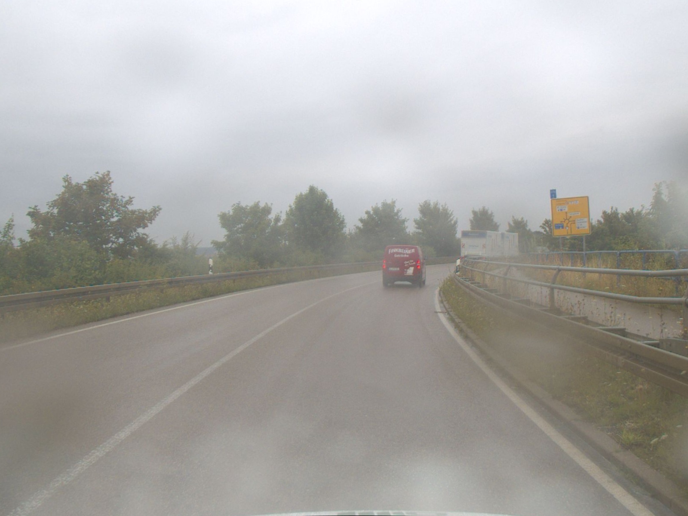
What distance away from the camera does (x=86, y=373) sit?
355 inches

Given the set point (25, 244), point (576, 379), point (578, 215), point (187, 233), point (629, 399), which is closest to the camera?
point (629, 399)

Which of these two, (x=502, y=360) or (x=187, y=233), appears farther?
(x=187, y=233)

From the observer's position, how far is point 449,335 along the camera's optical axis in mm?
13464

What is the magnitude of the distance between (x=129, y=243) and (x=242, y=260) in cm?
1437

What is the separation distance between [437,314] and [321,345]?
681 centimetres

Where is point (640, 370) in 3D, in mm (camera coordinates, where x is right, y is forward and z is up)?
(2709, 6314, -984)

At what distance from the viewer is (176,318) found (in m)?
16.5

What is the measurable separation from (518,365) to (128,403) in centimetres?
494

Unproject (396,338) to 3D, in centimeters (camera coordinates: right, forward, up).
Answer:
(98, 1287, -141)

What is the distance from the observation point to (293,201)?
5846 centimetres

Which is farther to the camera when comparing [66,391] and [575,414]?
[66,391]

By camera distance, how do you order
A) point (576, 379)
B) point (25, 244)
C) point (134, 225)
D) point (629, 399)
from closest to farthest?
point (629, 399) < point (576, 379) < point (25, 244) < point (134, 225)

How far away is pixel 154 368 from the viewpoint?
9.23 m

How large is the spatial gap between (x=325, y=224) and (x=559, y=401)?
50.2 metres

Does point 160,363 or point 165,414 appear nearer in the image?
point 165,414

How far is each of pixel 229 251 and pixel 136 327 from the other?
32513 mm

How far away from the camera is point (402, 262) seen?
105ft

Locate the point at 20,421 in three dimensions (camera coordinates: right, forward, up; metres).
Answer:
(-2.92, 6.33, -1.41)

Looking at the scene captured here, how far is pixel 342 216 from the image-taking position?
193 ft

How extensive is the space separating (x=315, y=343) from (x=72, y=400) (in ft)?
18.3

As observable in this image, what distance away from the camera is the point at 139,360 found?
9920mm

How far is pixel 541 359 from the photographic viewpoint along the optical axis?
8090 mm
